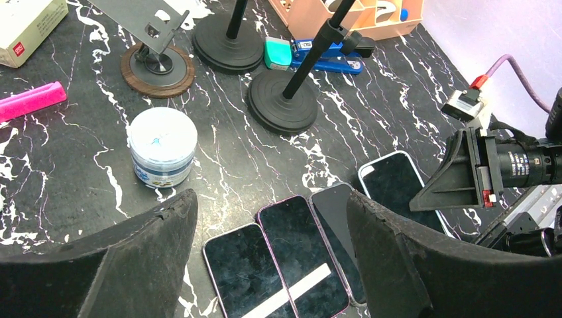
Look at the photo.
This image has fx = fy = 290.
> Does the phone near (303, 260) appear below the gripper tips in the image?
Yep.
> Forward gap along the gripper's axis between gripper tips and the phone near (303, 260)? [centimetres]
4.6
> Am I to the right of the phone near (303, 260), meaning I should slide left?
Nope.
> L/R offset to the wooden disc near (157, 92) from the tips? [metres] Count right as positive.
-0.151
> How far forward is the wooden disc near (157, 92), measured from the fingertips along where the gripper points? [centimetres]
22.3
